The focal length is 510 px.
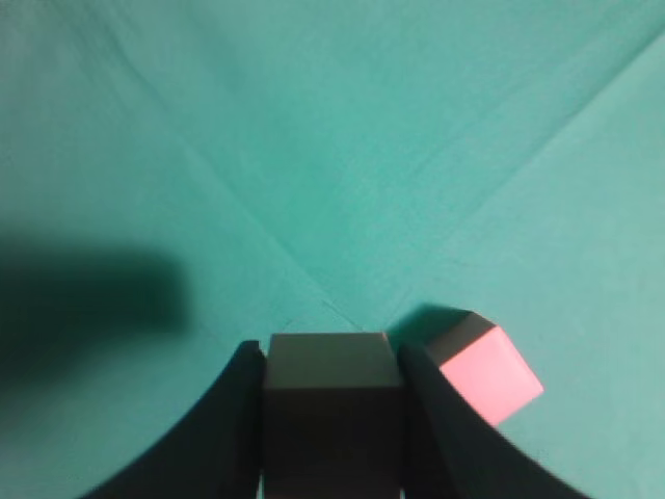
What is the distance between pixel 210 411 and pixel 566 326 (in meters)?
0.180

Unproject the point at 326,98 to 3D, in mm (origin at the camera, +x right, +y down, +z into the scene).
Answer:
(-3, -56, 216)

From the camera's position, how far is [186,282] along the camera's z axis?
0.216 m

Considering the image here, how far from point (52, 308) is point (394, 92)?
170 millimetres

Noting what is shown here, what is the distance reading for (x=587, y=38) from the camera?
0.724 feet

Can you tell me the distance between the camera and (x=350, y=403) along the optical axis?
0.102 meters

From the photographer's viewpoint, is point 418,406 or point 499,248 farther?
point 499,248

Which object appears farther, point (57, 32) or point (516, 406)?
point (57, 32)

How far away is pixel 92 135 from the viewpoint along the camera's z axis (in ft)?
0.704

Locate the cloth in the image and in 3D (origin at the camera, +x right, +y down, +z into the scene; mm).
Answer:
(436, 157), at (44, -31, 217)

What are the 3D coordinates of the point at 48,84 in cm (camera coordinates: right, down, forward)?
(-11.9, -6.1, 21.4)

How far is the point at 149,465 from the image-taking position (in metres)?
0.072

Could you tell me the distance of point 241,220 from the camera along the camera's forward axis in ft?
0.709

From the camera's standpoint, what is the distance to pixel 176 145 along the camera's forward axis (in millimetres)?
215

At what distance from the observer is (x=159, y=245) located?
0.707 feet

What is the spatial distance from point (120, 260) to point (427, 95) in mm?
147

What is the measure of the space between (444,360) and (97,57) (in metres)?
0.186

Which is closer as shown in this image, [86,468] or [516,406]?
[516,406]
